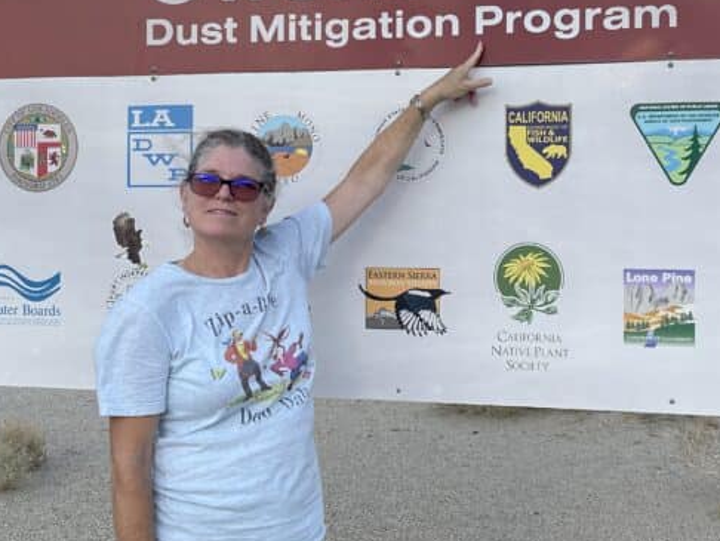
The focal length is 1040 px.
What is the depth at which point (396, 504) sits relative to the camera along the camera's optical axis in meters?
6.91

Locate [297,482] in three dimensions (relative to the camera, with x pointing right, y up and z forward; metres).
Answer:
(-0.13, -0.44, 2.23)

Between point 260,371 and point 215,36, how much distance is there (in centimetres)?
104

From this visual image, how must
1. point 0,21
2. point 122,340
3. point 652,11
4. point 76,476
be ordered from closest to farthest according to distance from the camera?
point 122,340 → point 652,11 → point 0,21 → point 76,476

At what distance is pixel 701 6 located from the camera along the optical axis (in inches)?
95.6

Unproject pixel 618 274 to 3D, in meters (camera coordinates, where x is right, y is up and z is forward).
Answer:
(0.64, -0.01, 2.55)

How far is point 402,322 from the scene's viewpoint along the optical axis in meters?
2.72

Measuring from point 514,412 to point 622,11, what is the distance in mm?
7555

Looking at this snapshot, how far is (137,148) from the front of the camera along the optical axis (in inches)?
113

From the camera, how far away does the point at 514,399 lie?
8.67 ft

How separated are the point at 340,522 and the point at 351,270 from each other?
163 inches

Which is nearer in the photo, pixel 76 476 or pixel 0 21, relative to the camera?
pixel 0 21

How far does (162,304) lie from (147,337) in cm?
7

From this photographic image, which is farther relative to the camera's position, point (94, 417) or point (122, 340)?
point (94, 417)

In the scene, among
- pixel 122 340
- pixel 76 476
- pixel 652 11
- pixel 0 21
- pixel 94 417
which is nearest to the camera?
pixel 122 340

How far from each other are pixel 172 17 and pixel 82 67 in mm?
298

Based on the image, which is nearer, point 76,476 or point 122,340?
point 122,340

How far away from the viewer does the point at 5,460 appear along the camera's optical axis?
7413 millimetres

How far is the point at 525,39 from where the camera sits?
2.55 metres

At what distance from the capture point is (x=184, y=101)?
2821 mm

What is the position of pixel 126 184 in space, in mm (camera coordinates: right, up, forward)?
(-642, 241, 2887)

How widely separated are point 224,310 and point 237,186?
26 cm

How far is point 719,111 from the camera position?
2448mm
